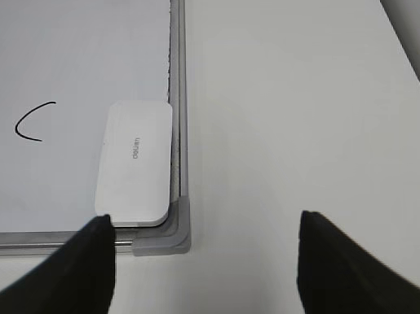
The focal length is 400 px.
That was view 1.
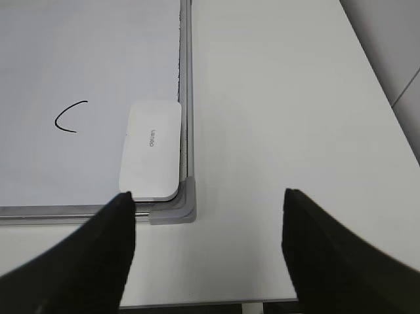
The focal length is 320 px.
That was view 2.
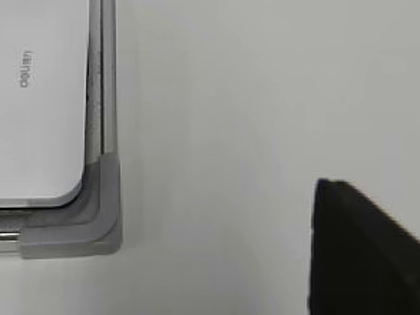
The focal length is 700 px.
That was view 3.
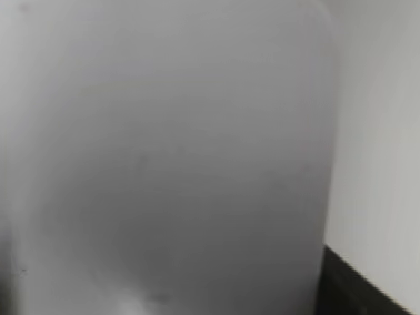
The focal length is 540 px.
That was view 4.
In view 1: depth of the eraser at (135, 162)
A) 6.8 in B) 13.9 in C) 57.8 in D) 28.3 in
B)
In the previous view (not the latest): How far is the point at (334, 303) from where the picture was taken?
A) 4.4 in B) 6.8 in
A)
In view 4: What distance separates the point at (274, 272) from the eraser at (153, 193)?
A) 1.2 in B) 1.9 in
A)
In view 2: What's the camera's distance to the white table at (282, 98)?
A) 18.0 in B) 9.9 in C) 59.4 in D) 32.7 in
A)
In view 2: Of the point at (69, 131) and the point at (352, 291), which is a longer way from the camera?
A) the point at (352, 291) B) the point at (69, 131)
B)
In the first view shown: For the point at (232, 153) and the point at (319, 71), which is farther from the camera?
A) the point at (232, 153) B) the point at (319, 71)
B)
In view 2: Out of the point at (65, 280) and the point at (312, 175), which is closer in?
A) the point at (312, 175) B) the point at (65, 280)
B)
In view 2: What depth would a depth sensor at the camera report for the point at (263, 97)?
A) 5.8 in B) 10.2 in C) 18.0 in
C)
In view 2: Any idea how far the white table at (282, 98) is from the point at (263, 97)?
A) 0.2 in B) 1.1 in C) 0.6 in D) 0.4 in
B)
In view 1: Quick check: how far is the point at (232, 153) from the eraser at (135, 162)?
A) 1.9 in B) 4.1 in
B)
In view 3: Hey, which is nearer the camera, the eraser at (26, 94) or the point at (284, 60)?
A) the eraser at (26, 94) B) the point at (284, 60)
A)
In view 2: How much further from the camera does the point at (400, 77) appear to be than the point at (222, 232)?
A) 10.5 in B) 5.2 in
B)
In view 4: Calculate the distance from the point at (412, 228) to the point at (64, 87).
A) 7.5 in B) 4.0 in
A)
